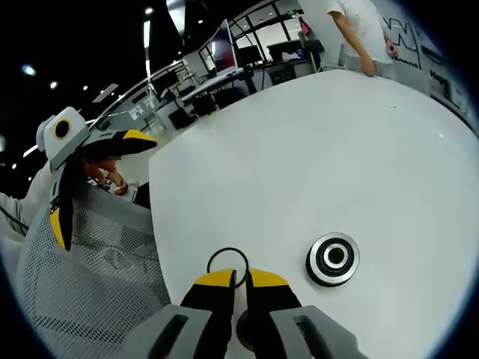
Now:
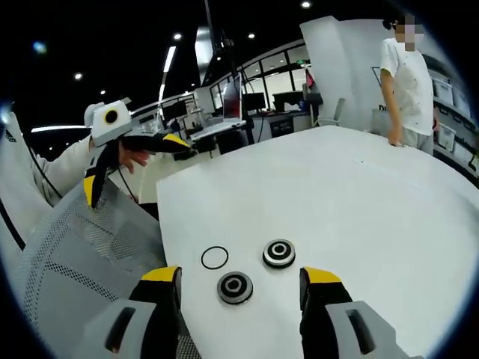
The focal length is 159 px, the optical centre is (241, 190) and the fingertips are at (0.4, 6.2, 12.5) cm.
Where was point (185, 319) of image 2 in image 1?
out of view
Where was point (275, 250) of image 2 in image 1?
[330, 259]
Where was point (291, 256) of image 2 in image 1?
[354, 267]
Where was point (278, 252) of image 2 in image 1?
[334, 263]
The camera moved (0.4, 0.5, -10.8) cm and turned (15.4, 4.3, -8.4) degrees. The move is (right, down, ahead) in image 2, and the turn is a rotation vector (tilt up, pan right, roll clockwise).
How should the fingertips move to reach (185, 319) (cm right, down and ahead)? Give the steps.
Same point in image 1: out of view, so can't triangulate
Depth ≈ 13.9 cm
Right of the camera ≈ -7.0 cm
Down from the camera ≈ 16.0 cm
From the fingertips = (right, down, depth) - fingertips = (-7.0, 16.0, 13.9) - (0.4, 6.2, 12.5) = (-7.4, 9.8, 1.4) cm
Between the fingers? no
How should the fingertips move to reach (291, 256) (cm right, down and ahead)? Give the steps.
Same point in image 1: (354, 267)
Lens distortion: too large to triangulate
Depth ≈ 17.6 cm
Right of the camera ≈ 6.1 cm
Down from the camera ≈ 8.1 cm
From the fingertips = (right, down, depth) - fingertips = (6.1, 8.1, 17.6) - (0.4, 6.2, 12.5) = (5.7, 1.9, 5.1) cm
Between the fingers? no
